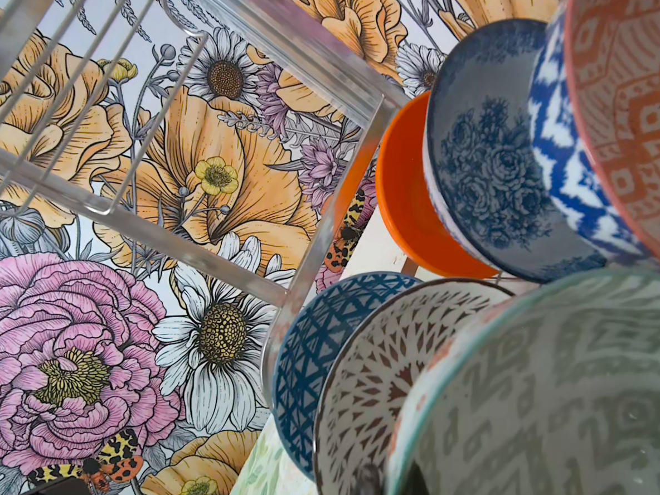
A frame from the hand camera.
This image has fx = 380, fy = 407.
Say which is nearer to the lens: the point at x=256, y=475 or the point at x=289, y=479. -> the point at x=289, y=479
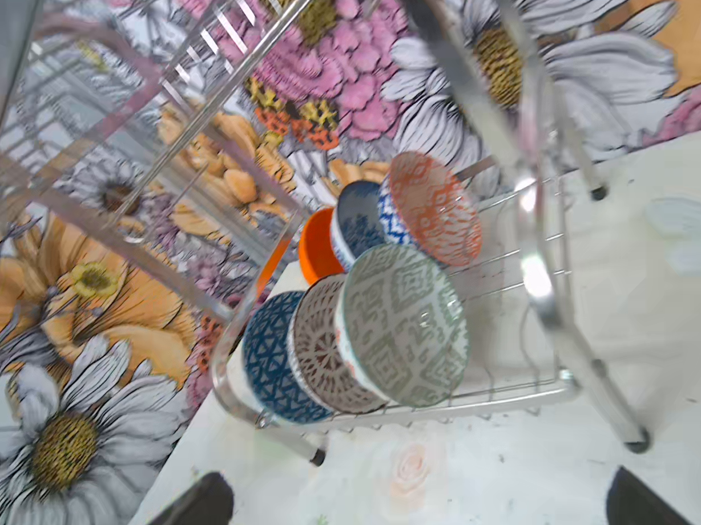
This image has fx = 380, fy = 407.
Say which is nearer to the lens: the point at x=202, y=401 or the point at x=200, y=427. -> the point at x=200, y=427
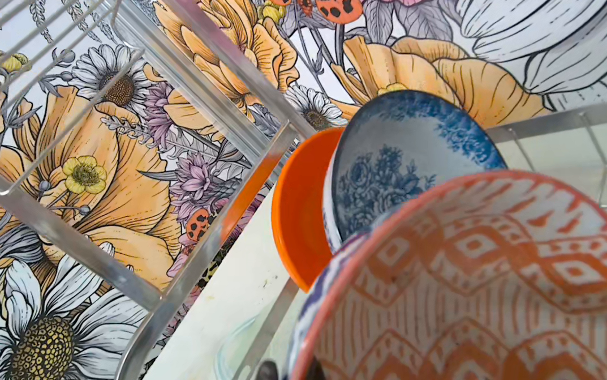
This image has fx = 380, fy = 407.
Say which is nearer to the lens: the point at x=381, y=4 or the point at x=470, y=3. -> the point at x=470, y=3
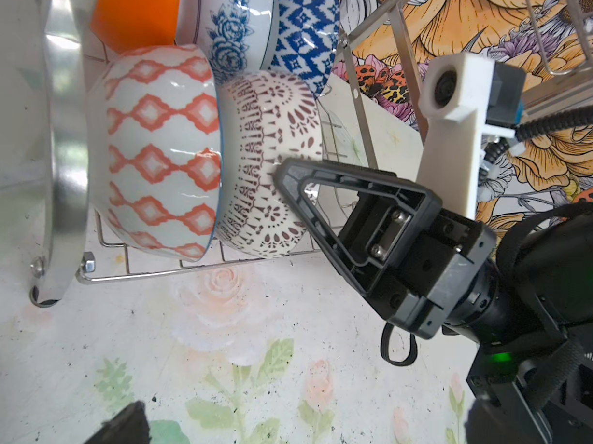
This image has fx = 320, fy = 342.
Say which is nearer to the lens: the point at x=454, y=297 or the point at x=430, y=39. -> the point at x=454, y=297
